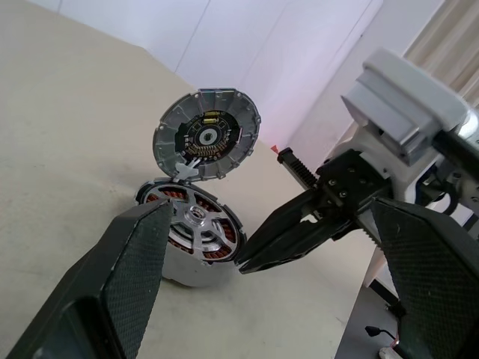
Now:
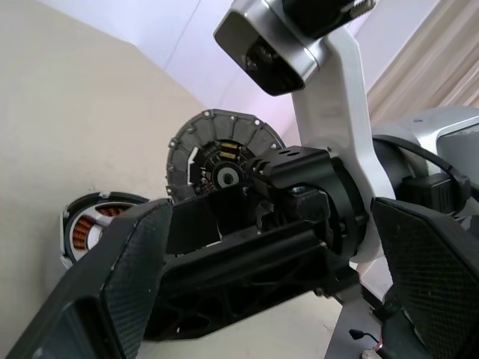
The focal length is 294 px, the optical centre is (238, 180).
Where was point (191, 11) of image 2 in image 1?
[200, 12]
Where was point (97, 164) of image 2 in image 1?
[102, 145]
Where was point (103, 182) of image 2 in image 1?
[106, 159]
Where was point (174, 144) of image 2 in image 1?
moved
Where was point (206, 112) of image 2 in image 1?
moved
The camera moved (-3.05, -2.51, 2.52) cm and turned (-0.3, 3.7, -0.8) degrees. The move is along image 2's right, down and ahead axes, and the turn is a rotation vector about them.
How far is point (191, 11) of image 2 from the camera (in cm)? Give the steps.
In image 1: (200, 12)
Lens distortion: small
Corrected for the turn = (200, 12) rotated by (0.3, -3.7, 0.8) degrees = (183, 8)
Parallax in x = 183 - 191 = -8 px, too small to triangulate
Estimated depth ≈ 90.0 cm
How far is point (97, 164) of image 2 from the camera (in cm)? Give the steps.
In image 1: (102, 145)
Lens distortion: small
Corrected for the turn = (102, 145) rotated by (0.3, -3.7, 0.8) degrees = (79, 140)
Parallax in y = 140 - 164 = -24 px
Pixels from centre = 140 - 180 = -40 px
Depth = (focal length · move down - pixels from centre · move ahead) / parallax = (294 · (-2.51) - (-40) · 2.52) / (-24) = (-737.94 - (-100.8)) / (-24) = -637.14 / (-24) = 26.5 cm
